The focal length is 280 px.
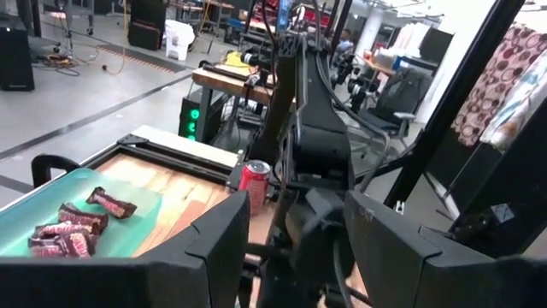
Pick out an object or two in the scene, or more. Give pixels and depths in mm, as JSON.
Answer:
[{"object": "red can", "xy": [255, 185], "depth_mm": 619}]

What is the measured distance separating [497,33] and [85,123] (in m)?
2.904

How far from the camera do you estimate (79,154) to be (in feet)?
6.816

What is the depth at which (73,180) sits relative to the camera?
544 millimetres

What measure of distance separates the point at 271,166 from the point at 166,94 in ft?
10.983

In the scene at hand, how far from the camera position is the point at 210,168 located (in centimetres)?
78.0

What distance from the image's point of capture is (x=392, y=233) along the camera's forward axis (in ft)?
0.235

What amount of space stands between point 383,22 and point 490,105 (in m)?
2.273

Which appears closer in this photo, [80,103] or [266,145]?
[266,145]

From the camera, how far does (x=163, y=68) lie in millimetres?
4567

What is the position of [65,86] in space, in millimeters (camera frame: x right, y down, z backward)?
(-2310, -764, -3016)

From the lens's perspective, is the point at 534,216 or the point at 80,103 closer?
the point at 534,216

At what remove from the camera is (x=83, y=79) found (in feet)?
10.816

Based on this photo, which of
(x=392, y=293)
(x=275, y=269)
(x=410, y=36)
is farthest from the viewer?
(x=410, y=36)

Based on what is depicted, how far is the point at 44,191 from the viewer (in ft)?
1.614

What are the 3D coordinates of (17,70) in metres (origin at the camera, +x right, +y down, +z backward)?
(-2.487, -0.826, -2.647)

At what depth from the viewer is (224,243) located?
6.8 cm

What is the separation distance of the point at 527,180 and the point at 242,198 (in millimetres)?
2567
